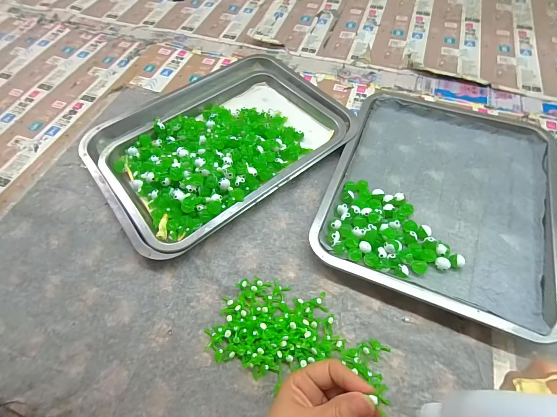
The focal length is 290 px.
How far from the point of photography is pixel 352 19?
61.1cm

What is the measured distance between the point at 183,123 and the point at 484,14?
0.65 metres

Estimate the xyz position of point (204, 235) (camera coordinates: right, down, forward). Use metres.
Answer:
(-0.086, 0.032, 0.342)

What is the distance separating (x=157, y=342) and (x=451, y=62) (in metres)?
0.63

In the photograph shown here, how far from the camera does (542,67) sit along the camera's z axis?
1.702ft

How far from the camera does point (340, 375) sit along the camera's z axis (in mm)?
224

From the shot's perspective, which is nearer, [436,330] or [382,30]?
[436,330]

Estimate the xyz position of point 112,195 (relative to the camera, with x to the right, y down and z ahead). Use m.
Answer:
(-0.212, -0.016, 0.373)

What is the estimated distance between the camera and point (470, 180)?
398mm

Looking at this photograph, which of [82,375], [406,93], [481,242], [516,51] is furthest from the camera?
[516,51]

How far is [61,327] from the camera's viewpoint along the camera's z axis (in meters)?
0.31

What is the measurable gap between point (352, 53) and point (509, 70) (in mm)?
270

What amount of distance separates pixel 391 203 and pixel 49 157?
1.610 feet

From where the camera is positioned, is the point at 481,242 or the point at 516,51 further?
the point at 516,51

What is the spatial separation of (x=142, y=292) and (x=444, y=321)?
0.33 meters

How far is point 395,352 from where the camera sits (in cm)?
29.2

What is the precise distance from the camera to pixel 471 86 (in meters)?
0.50

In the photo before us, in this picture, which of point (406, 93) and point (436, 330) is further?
point (406, 93)

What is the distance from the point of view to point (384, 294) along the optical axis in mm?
322

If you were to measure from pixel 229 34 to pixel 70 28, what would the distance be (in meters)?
0.34

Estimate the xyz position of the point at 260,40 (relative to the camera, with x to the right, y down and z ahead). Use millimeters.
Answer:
(-35, -323, 566)

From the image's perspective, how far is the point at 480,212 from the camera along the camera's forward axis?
1.216 ft

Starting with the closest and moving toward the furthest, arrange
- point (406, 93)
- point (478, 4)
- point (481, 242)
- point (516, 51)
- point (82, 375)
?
1. point (82, 375)
2. point (481, 242)
3. point (406, 93)
4. point (516, 51)
5. point (478, 4)
